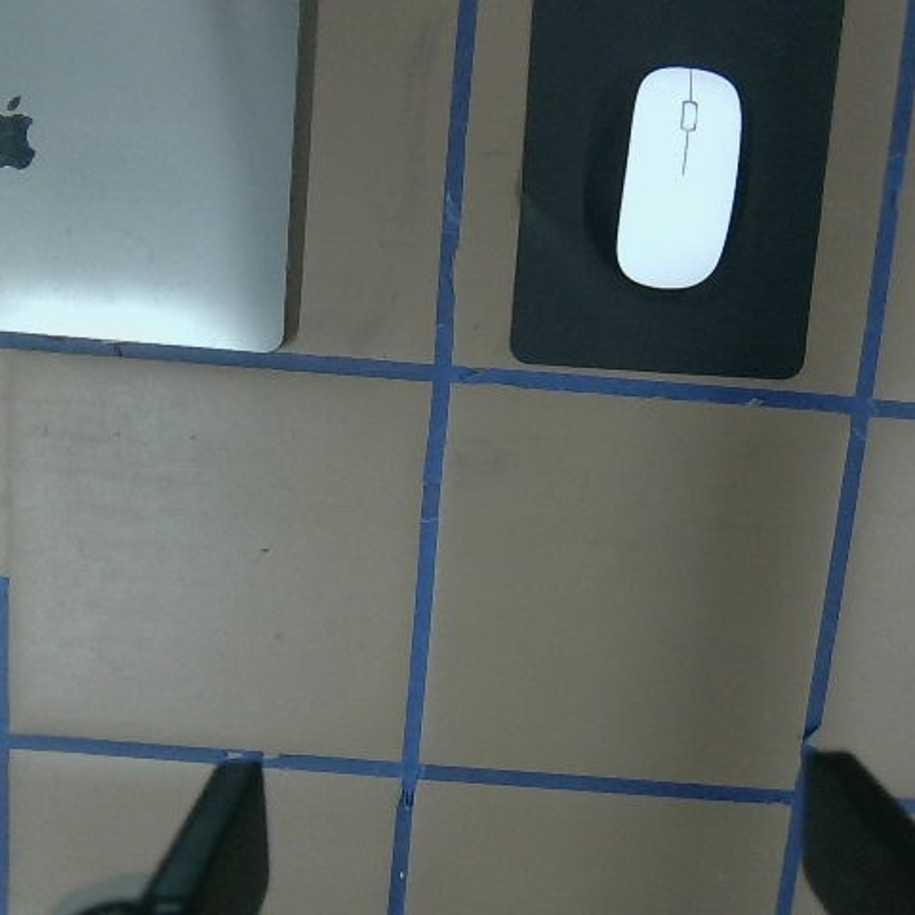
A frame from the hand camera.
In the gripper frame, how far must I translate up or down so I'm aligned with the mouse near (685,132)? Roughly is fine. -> Up: 19 centimeters.
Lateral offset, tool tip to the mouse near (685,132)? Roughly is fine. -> Right: 10 centimeters.
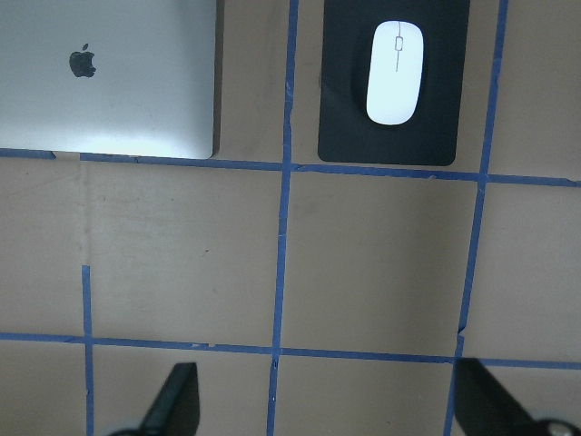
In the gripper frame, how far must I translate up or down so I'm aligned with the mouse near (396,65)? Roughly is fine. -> Up: 19 centimeters.
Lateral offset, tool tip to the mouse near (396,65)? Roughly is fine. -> Right: 10 centimeters.
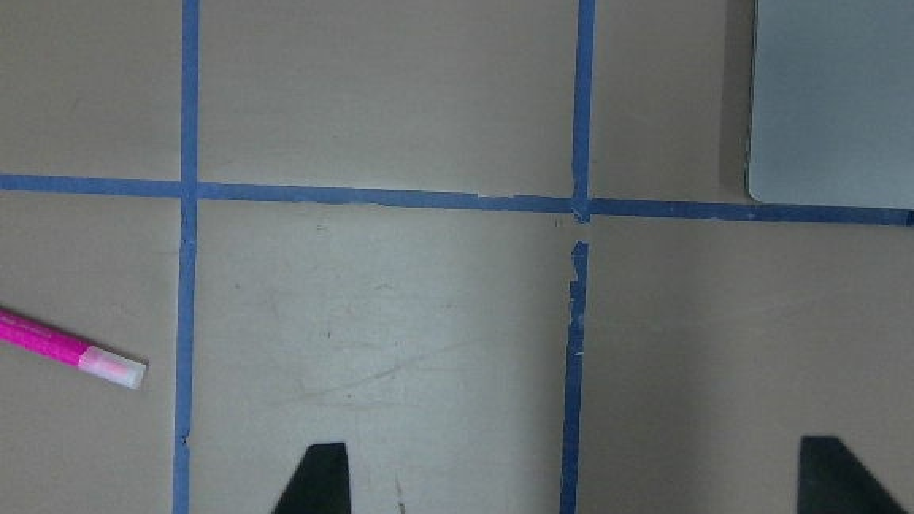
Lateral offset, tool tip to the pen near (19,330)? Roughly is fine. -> Left: 31 centimeters.
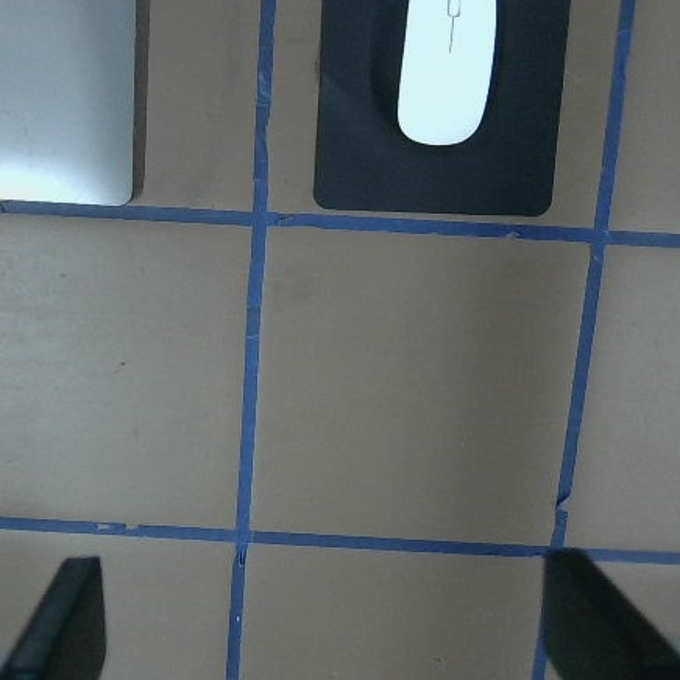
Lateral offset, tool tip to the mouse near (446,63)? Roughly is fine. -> Right: 10 centimeters.
